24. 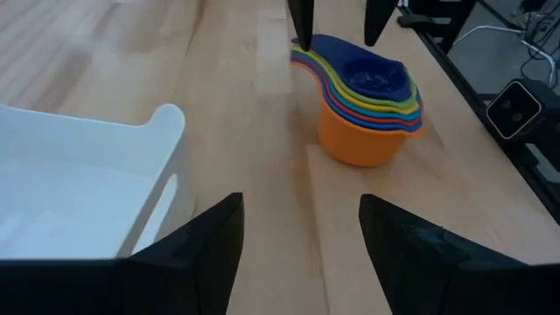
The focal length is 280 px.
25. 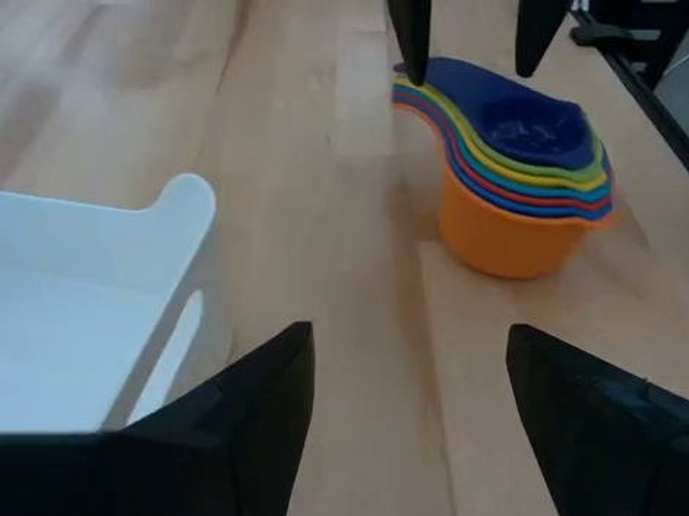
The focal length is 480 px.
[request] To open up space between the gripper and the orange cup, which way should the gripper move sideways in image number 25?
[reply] left
